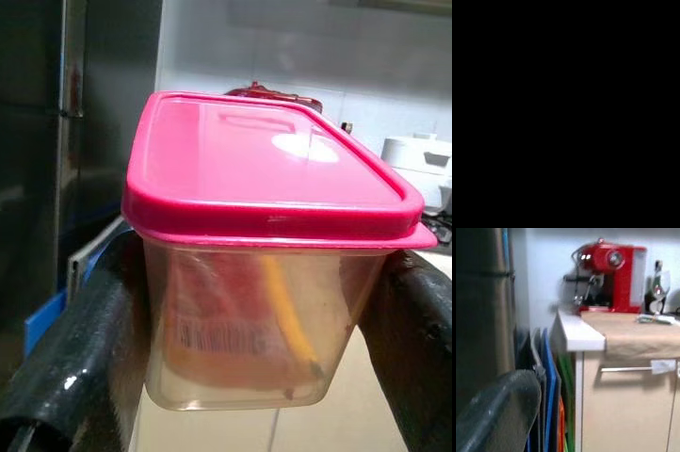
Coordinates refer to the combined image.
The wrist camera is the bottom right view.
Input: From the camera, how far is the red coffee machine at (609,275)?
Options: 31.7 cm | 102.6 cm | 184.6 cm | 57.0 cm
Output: 102.6 cm
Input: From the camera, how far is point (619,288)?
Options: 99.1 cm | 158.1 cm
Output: 99.1 cm
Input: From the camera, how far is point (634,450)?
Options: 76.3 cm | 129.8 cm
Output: 76.3 cm
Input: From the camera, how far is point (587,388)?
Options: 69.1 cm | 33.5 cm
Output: 69.1 cm
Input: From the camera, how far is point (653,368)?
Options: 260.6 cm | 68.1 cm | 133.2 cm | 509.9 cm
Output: 68.1 cm
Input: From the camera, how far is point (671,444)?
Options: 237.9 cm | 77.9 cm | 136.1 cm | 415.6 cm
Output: 77.9 cm
